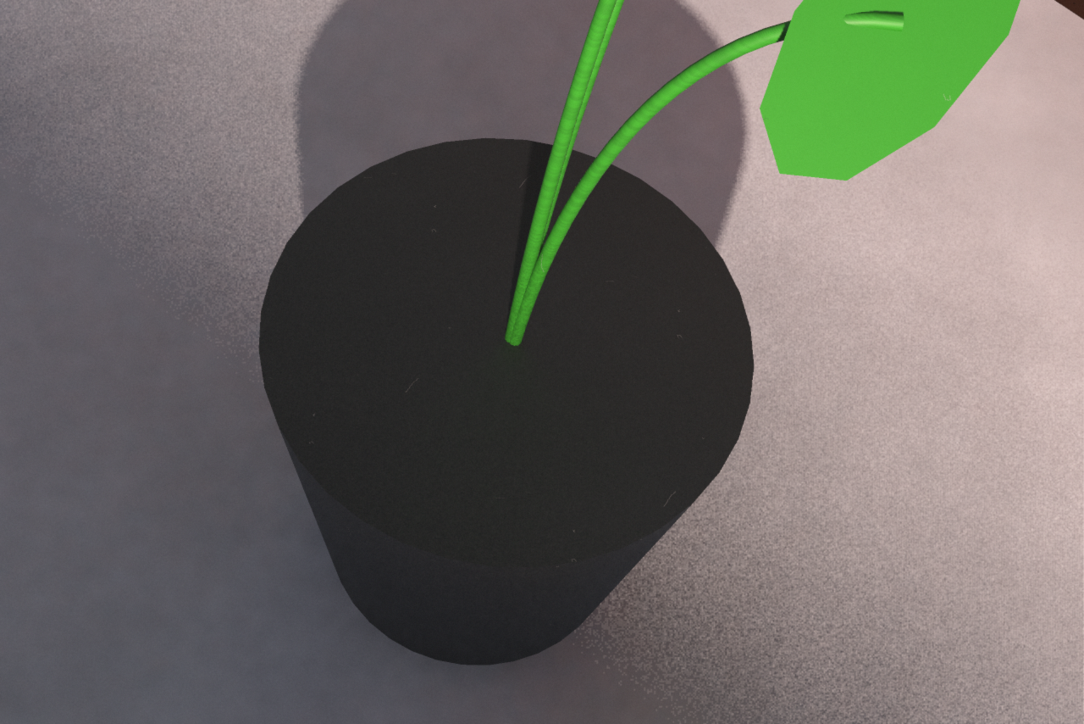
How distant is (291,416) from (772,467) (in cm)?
22.0

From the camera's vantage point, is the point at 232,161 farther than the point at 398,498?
Yes

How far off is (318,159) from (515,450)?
9.36 inches

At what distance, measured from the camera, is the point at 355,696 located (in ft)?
2.07

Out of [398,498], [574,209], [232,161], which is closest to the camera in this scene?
[574,209]

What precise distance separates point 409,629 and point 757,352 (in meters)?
0.18

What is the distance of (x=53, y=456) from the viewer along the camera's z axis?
2.173 feet

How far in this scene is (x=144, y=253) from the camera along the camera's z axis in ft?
2.32

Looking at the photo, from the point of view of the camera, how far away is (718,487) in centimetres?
68.5

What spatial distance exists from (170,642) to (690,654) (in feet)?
0.57

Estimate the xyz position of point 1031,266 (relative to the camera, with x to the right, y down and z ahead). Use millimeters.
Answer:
(191, -37, 748)

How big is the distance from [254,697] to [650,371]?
0.591 feet

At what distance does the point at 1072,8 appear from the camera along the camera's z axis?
1006 millimetres

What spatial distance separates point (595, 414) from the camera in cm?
54.6

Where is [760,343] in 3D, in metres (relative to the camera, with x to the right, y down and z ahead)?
(0.082, -0.007, 0.717)

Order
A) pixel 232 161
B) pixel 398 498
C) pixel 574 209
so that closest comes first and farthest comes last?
1. pixel 574 209
2. pixel 398 498
3. pixel 232 161

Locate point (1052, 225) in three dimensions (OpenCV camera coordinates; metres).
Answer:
(0.202, -0.054, 0.759)

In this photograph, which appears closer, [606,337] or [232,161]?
[606,337]

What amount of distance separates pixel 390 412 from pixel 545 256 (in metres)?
0.07

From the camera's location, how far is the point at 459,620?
1.913 ft

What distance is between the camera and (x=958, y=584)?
0.68 m

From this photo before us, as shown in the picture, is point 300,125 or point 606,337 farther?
point 300,125

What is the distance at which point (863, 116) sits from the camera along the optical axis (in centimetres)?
42.4
